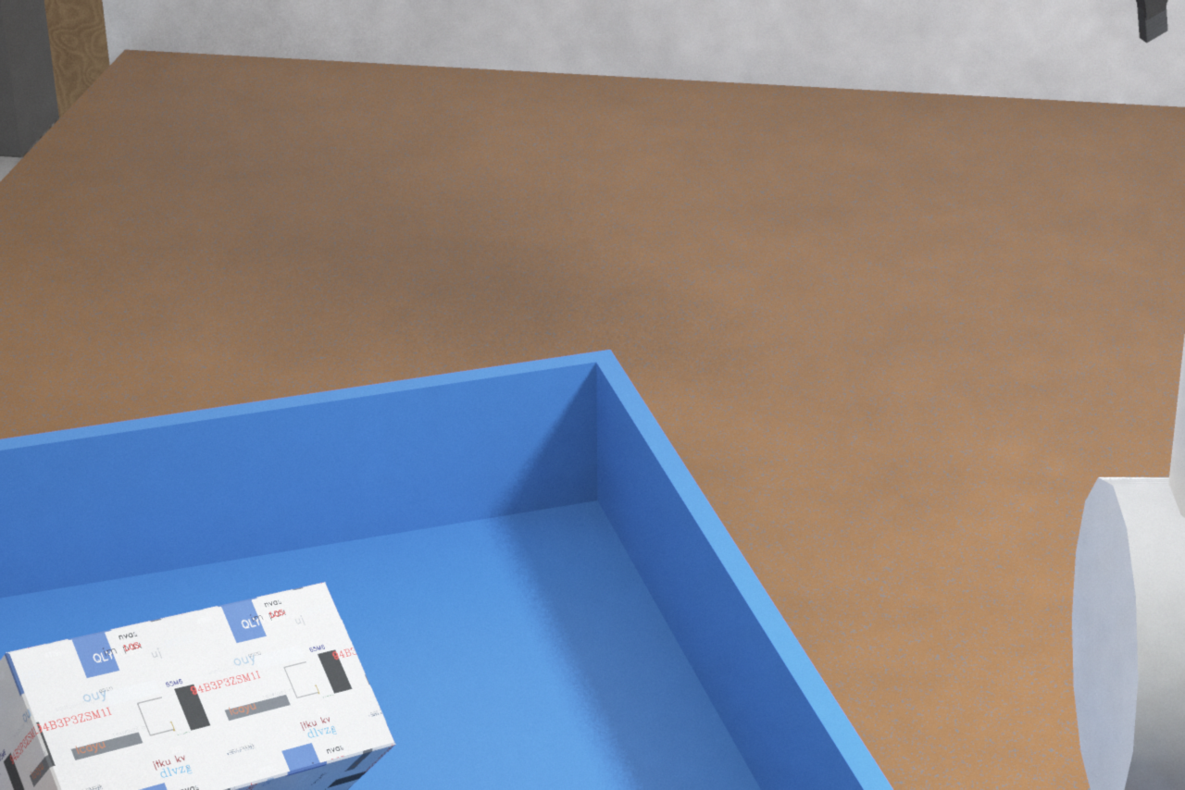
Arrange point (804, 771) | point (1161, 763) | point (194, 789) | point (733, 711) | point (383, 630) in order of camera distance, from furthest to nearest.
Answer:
point (383, 630) > point (733, 711) > point (804, 771) > point (194, 789) > point (1161, 763)

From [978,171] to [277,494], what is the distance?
55.3 centimetres

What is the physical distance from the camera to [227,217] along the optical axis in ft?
4.412

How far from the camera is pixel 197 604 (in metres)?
0.998

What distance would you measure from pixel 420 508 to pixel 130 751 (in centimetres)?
30.3

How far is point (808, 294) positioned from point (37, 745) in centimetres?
61.0

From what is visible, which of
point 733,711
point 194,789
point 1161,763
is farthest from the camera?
point 733,711

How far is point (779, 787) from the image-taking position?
2.834ft

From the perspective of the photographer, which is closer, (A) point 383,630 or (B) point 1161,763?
(B) point 1161,763

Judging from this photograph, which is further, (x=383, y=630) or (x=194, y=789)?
(x=383, y=630)

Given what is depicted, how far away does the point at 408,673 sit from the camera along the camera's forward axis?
3.126 ft

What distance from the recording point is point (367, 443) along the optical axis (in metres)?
1.019

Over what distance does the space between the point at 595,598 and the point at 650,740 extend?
0.101 m

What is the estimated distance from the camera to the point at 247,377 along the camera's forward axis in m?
1.178

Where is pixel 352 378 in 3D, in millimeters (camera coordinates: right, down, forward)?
(-121, -8, 1177)

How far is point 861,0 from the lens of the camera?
1479mm

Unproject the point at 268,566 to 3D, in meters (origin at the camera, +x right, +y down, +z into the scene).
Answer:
(-0.142, 0.075, 1.023)

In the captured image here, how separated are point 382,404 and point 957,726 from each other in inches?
11.07

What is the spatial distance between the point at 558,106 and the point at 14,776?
2.643ft

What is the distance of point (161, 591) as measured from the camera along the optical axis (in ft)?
3.302

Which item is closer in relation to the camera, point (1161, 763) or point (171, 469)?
point (1161, 763)

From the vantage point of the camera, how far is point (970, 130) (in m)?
1.447

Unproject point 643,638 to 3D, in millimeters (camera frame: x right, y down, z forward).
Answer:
(21, 101, 973)
